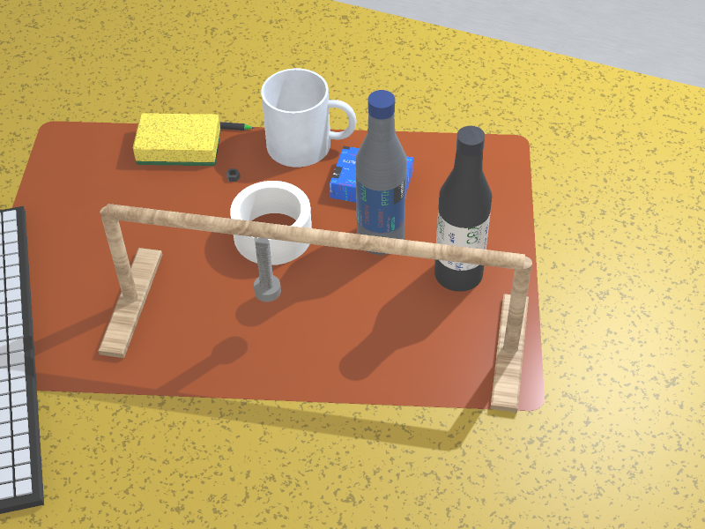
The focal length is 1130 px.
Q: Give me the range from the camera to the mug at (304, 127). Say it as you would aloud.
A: one hundred forty-six centimetres
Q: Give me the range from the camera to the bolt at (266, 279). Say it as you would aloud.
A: one hundred twenty-eight centimetres
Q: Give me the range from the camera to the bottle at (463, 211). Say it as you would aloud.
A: one hundred twenty-seven centimetres
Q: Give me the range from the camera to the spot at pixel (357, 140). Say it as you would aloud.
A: one hundred fifty-five centimetres
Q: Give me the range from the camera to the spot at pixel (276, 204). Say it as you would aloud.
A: one hundred forty-five centimetres
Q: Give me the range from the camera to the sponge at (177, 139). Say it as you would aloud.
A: one hundred fifty-one centimetres
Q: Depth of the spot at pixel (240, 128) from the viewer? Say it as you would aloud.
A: one hundred fifty-six centimetres
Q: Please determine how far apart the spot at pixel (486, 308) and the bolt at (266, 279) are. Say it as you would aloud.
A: twenty-seven centimetres
